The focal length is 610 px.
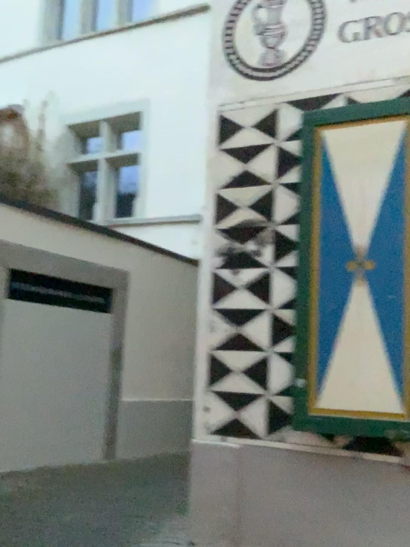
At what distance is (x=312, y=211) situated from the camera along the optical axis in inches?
143

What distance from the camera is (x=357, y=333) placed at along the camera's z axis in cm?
341

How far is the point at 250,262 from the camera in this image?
387cm

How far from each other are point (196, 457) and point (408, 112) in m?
2.42

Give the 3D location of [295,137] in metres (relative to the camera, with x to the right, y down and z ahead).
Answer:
(0.57, -0.85, 3.81)

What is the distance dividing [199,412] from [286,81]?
220cm

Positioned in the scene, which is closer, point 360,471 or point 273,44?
point 360,471

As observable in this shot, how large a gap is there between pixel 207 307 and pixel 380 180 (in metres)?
1.33

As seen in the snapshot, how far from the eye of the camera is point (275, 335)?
3730 millimetres

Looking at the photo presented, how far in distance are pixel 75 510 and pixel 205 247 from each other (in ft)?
6.81

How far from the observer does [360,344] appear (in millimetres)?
3399

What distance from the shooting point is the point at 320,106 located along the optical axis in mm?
3763

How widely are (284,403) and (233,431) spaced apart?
0.39 metres

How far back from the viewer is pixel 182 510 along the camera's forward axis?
4410 mm

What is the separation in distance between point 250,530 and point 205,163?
2403 mm

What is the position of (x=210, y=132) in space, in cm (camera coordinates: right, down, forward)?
(4, -96, 417)

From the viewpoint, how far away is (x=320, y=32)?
3866mm

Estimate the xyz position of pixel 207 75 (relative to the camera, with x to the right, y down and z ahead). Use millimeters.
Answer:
(21, -1367, 4251)

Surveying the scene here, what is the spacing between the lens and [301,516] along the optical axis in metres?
3.48
